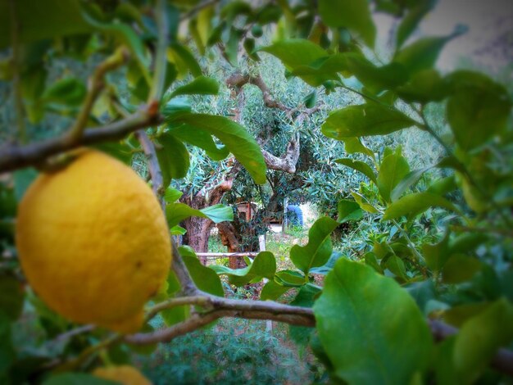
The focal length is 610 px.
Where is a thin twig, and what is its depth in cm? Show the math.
Location: (96, 91)
Opposite edges: (69, 140), (121, 47)
Apparent size = sqrt((121 - 69)**2 + (140 - 47)**2) = 107 px
Physical size ~ 4.8 cm
Depth = focal length * physical size / apparent size = 610 * 4.8 / 107 = 27.4 cm
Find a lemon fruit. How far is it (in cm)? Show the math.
Location: (94, 241)
Opposite edges: (70, 164), (122, 331)
Apparent size = sqrt((122 - 70)**2 + (331 - 164)**2) = 175 px
Physical size ~ 8.0 cm
Depth = focal length * physical size / apparent size = 610 * 8.0 / 175 = 27.9 cm
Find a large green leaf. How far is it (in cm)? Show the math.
Location: (230, 140)
Opposite edges: (183, 114), (265, 166)
Apparent size = sqrt((265 - 183)**2 + (166 - 114)**2) = 97 px
Physical size ~ 8.4 cm
Depth = focal length * physical size / apparent size = 610 * 8.4 / 97 = 52.8 cm
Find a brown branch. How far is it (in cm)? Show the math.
Location: (224, 311)
Opposite edges: (126, 336), (311, 310)
Apparent size = sqrt((311 - 126)**2 + (336 - 310)**2) = 187 px
Physical size ~ 12.4 cm
Depth = focal length * physical size / apparent size = 610 * 12.4 / 187 = 40.4 cm
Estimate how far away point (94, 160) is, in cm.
28.5
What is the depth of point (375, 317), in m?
0.336
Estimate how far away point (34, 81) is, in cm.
30.3
